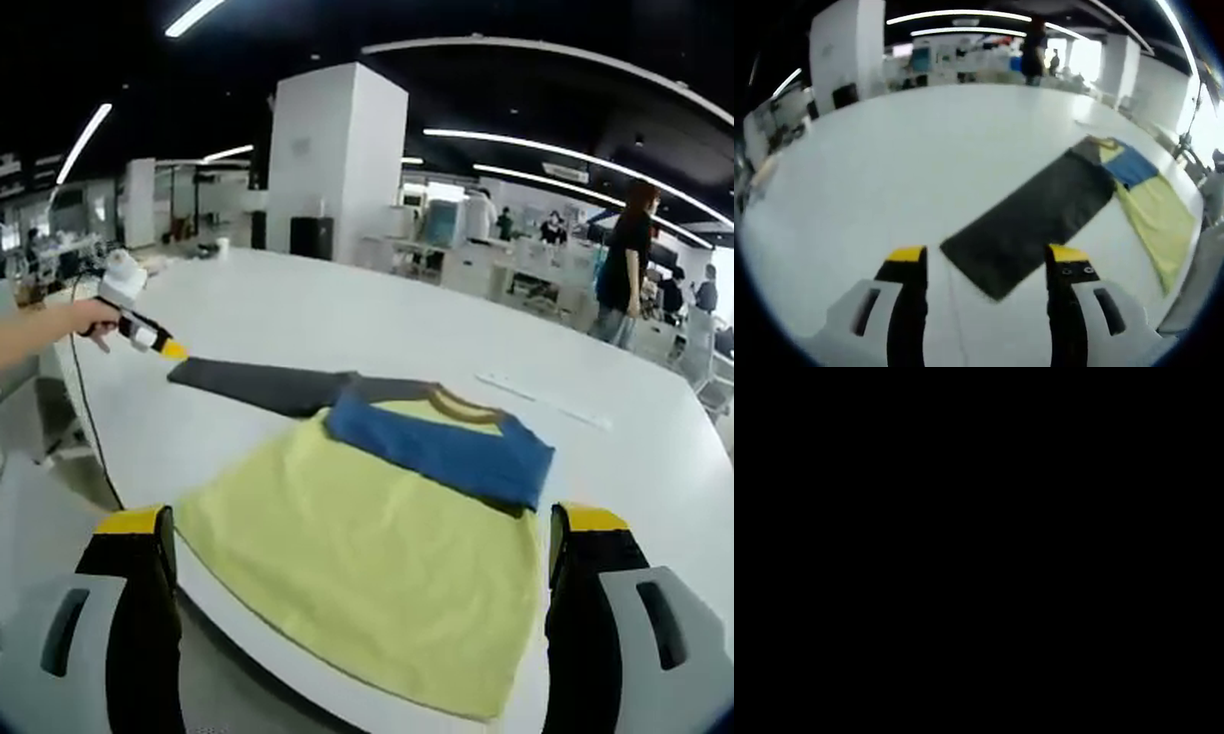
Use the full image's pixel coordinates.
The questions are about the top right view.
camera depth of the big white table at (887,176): 9.5 inches
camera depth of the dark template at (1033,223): 7.5 inches
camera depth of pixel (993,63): 76.5 inches
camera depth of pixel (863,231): 6.4 inches
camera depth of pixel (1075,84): 76.0 inches
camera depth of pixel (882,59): 75.2 inches
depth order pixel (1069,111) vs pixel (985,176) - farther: pixel (1069,111)
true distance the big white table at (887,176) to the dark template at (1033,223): 9.4 inches
